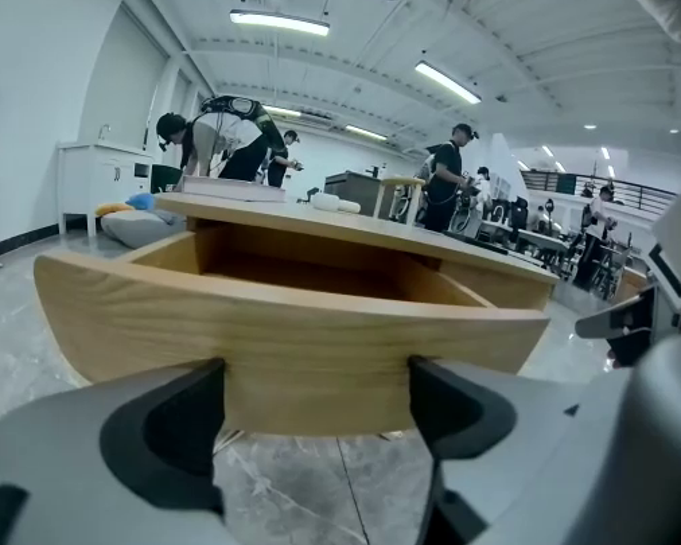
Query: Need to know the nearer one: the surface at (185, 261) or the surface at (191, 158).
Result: the surface at (185, 261)
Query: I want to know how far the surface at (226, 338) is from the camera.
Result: approximately 101 millimeters
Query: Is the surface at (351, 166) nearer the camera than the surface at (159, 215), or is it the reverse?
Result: the surface at (159, 215)
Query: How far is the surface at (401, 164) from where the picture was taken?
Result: approximately 5501 millimeters
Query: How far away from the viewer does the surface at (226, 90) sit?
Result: approximately 3085 millimeters
